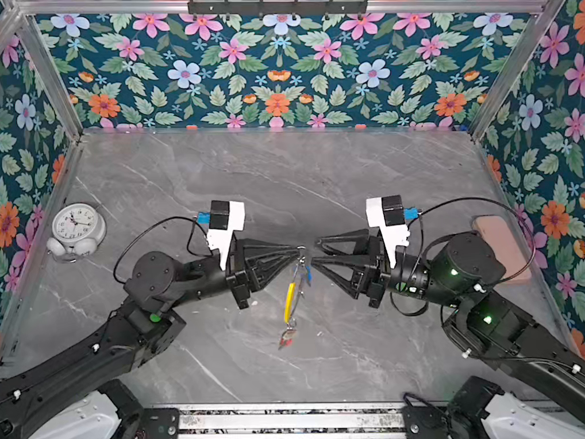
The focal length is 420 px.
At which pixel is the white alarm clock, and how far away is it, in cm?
(77, 228), 97.7 cm
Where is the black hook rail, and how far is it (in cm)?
(338, 6), 93.7 cm
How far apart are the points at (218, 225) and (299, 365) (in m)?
0.439
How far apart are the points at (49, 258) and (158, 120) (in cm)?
48.5
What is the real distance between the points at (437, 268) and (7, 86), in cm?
94.9
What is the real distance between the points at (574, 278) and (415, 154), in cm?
45.6
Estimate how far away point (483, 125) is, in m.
1.224
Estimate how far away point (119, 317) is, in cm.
57.3
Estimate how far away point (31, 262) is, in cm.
102.5
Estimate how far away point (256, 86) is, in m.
1.156
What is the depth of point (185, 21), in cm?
100.1
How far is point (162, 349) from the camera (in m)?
0.598
